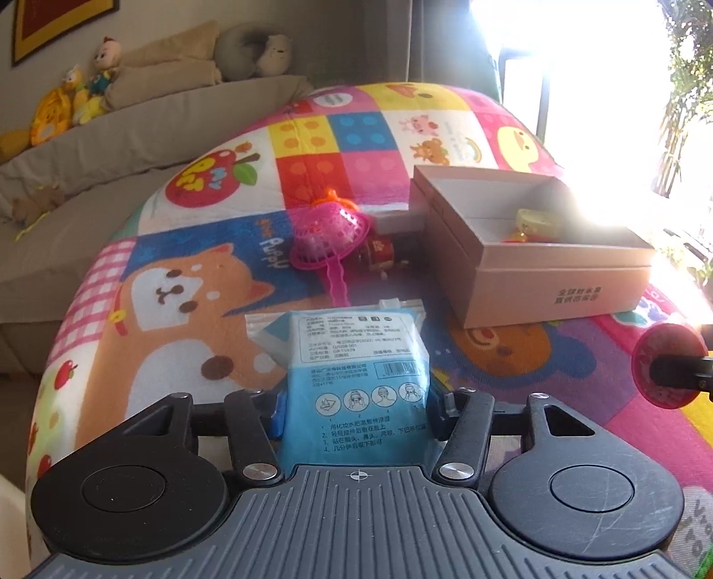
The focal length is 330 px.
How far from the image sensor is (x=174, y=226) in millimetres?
372

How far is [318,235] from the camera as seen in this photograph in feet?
0.941

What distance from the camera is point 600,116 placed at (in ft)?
5.597

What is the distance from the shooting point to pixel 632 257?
20.8cm

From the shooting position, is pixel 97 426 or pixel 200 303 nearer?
pixel 97 426

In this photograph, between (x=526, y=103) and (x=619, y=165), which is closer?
(x=619, y=165)

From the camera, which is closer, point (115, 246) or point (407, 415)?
point (407, 415)

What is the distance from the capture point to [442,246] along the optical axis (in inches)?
10.68

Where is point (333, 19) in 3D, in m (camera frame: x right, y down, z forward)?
(-0.099, -1.134, 1.027)

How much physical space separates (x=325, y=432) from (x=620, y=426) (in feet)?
0.629

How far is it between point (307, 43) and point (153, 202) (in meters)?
1.131

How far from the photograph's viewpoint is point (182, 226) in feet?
1.232

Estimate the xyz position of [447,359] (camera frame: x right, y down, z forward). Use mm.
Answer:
(60, 43, 212)

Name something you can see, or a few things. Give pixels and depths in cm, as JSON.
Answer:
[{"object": "cartoon play mat", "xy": [201, 250], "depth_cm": 33.6}]

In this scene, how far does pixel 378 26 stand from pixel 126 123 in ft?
3.090

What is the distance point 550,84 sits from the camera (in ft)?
6.651

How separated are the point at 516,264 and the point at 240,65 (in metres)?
1.238

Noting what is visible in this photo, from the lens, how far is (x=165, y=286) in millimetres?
278
